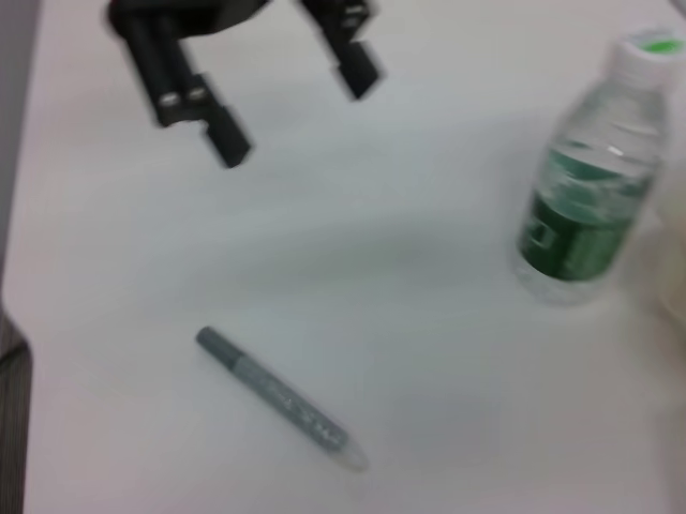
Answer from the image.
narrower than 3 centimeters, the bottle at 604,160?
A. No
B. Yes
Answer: A
